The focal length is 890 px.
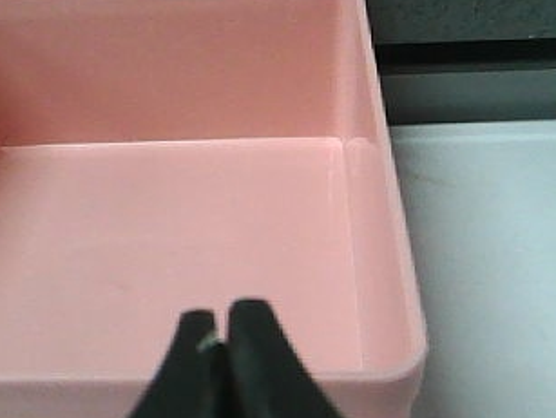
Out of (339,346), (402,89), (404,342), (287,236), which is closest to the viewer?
(404,342)

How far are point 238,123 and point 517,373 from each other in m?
0.229

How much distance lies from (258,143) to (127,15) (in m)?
0.107

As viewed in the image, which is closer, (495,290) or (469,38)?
(495,290)

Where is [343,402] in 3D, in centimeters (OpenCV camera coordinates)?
(1.6, 4.7, 22.6)

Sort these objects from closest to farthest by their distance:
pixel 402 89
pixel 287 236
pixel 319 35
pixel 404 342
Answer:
pixel 404 342, pixel 287 236, pixel 319 35, pixel 402 89

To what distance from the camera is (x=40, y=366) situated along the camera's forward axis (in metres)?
0.374

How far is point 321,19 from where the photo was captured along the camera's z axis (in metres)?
0.496

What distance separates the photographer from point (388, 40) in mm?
513

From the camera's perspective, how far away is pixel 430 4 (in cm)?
50.1

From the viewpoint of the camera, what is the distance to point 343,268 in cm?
42.4

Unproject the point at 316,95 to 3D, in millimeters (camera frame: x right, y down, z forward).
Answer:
(22, -67, 519)

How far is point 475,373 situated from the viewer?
370 mm

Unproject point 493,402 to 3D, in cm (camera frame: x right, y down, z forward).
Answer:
(8.2, 7.3, 35.7)

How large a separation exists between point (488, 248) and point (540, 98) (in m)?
0.148

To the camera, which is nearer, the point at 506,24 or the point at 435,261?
the point at 435,261

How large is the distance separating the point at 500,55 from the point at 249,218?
0.631 ft

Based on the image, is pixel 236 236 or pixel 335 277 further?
pixel 236 236

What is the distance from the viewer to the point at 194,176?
499 mm

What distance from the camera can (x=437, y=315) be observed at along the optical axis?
400mm

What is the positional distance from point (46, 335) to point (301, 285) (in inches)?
4.57

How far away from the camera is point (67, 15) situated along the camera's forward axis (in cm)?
49.4

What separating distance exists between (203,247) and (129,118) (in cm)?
12.3
